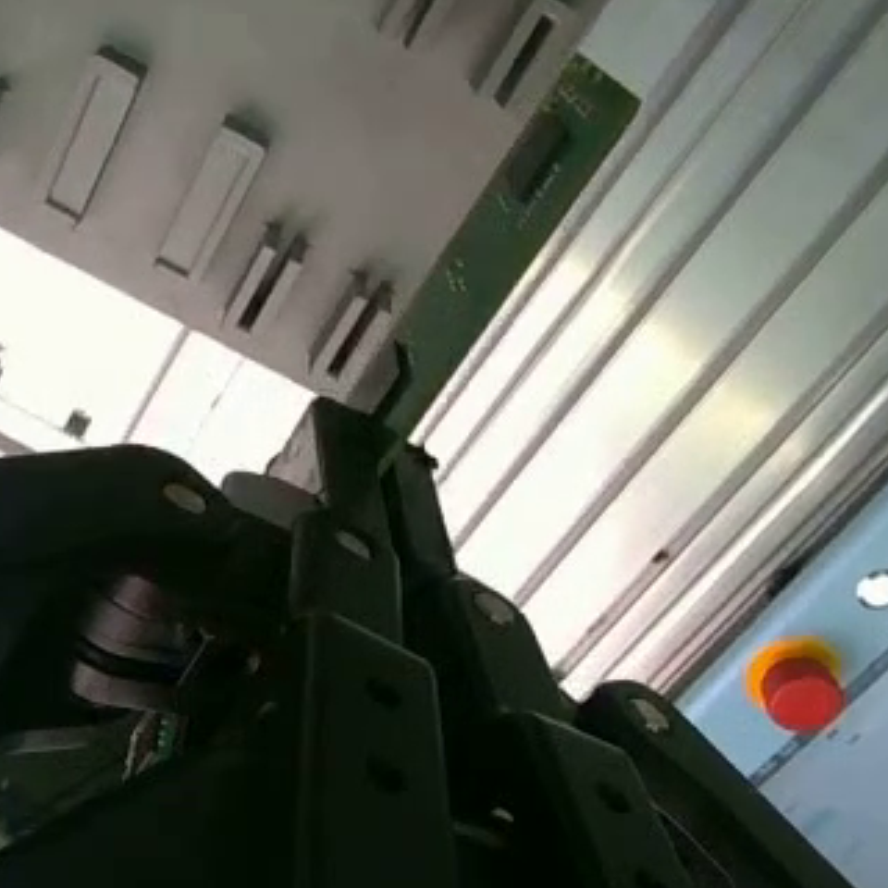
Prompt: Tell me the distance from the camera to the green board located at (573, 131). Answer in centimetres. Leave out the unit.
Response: 15.7

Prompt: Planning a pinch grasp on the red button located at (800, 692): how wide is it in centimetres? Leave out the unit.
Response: 3.1

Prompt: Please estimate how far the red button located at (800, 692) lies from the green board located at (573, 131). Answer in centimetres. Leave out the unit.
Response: 33.6

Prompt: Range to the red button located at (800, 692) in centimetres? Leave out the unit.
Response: 42.8

